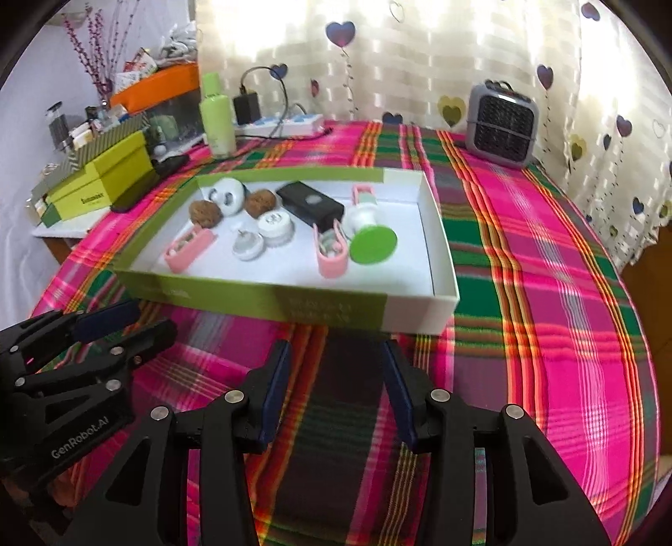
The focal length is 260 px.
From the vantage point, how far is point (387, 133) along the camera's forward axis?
0.405m

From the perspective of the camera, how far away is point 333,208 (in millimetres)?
196

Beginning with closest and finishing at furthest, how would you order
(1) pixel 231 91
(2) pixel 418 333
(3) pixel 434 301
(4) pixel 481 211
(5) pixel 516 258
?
(3) pixel 434 301 < (2) pixel 418 333 < (5) pixel 516 258 < (4) pixel 481 211 < (1) pixel 231 91

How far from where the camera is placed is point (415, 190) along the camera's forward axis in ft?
0.738

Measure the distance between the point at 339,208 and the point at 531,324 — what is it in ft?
0.559

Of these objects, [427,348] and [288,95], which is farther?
[288,95]

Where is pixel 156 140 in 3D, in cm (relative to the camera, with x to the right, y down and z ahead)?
(-44.3, -35.2, 46.1)

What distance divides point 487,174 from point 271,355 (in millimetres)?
362

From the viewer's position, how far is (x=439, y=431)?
2.53 inches

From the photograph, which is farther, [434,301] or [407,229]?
[407,229]

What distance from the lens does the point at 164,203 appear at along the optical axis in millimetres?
284

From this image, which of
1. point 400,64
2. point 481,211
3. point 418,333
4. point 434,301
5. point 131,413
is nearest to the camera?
point 131,413

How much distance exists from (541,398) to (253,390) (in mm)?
157

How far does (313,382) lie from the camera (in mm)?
131

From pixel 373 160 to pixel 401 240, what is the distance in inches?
6.70

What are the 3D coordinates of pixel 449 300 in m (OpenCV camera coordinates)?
(0.057, 0.009, 0.119)

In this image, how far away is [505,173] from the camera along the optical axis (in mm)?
307

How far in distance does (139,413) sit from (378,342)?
6.27 inches

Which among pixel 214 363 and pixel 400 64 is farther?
pixel 400 64

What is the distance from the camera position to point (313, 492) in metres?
0.091

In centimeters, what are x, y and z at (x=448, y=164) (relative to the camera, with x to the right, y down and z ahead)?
(16.1, -16.5, 31.1)

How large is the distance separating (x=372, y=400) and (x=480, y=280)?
0.118 meters

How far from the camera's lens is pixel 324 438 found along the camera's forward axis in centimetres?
11.0
